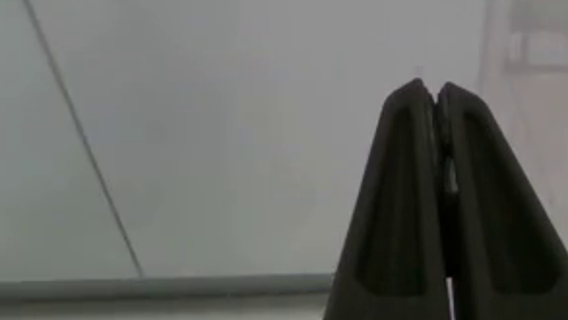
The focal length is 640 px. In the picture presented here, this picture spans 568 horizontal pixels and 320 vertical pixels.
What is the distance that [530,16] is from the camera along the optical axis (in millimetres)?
1124

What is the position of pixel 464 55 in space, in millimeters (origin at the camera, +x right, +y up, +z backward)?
(158, 91, -535)

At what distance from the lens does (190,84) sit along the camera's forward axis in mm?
593

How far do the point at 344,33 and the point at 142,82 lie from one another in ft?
0.626

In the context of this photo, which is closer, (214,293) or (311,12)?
(311,12)

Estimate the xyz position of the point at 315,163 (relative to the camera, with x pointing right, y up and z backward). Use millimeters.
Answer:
(34, -4, -647)

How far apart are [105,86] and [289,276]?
35.5cm

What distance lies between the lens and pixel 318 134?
2.030 ft

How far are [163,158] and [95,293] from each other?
1.073 feet

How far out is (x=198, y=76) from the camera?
585 mm

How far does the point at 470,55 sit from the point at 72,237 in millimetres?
505

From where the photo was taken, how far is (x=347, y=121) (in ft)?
1.976

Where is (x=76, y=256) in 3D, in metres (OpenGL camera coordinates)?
(-0.240, -0.114, -0.810)

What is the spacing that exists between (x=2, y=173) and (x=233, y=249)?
0.833 feet

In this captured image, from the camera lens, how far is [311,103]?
0.593m

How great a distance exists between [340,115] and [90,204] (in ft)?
1.017

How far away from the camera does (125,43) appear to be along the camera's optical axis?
1.873ft

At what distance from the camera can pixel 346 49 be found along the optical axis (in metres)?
0.545

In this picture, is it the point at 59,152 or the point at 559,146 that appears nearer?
the point at 59,152

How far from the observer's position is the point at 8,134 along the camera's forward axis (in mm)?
673

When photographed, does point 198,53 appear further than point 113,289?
No
